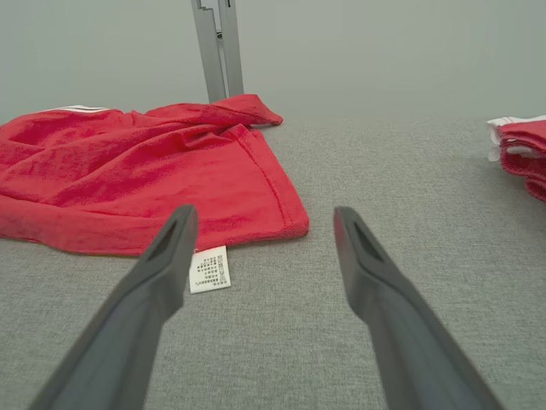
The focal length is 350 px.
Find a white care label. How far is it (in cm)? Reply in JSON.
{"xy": [207, 274], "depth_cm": 22.3}
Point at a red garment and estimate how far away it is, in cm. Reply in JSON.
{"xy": [74, 180], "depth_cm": 30.5}
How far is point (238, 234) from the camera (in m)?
0.241
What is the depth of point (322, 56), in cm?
66.8
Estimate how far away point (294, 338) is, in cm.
18.9
